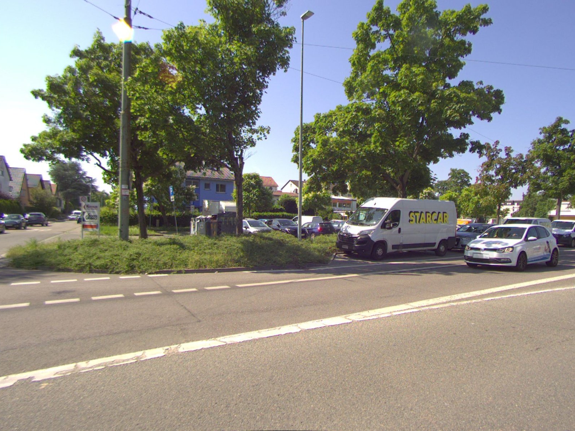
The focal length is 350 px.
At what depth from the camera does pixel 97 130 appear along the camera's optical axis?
57.1 ft

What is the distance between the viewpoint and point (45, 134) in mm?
17460

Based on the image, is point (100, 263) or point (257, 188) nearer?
point (100, 263)

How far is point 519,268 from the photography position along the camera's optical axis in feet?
35.2

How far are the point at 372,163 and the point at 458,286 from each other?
1263cm

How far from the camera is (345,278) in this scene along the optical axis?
343 inches

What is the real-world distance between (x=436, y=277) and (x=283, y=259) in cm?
474

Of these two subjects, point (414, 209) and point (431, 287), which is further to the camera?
point (414, 209)

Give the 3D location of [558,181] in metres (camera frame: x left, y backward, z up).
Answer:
(-21.72, -28.50, 2.63)

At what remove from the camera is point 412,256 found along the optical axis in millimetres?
14678

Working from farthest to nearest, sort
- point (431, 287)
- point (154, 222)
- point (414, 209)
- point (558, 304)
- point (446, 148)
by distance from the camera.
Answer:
point (154, 222) > point (446, 148) > point (414, 209) > point (431, 287) > point (558, 304)

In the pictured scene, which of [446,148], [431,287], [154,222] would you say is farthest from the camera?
[154,222]

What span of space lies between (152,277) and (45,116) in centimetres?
1290

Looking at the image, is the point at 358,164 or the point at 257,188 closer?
the point at 358,164

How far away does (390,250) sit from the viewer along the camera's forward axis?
16.3 metres

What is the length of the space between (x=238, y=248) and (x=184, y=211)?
1266 inches

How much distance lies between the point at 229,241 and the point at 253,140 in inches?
182

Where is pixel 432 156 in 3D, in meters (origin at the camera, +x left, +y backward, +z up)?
(-9.34, -22.81, 3.66)

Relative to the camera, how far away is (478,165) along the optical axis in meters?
26.7

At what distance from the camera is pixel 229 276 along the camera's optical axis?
884cm

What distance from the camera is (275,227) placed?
14.9 meters

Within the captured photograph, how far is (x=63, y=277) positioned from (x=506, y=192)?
27553 millimetres

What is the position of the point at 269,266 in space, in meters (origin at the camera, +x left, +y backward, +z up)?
(0.58, -11.13, -1.55)
